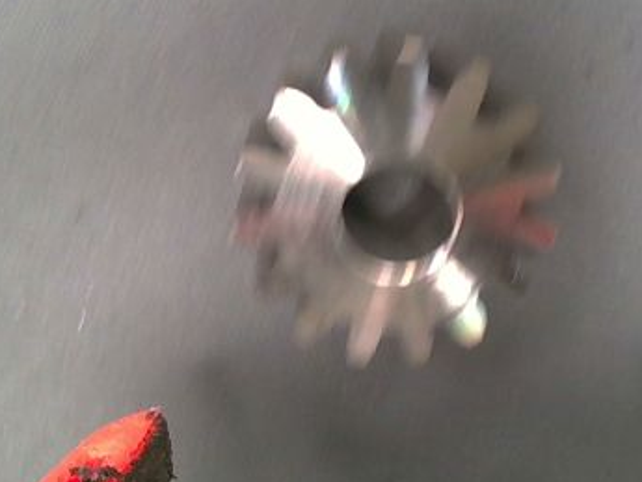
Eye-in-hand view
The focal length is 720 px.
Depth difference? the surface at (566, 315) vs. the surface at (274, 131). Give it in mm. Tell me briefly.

My estimate is 26 millimetres.

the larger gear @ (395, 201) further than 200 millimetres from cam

no

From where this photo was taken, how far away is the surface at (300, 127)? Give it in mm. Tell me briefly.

The camera is 95 millimetres from the surface at (300, 127).

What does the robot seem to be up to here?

Probably picking up a metal part

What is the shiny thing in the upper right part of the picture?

A metal gear

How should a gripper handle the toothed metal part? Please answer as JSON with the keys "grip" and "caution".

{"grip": "close firmly but gently on opposite sides of it", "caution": "the shiny surface may be slippery, and the teeth could catch on the fingers"}

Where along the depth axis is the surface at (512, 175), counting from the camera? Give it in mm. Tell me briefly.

Looks like 101 millimetres.

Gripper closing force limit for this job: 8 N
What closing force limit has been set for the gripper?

The gripper's closing force limit is set to 8 N.

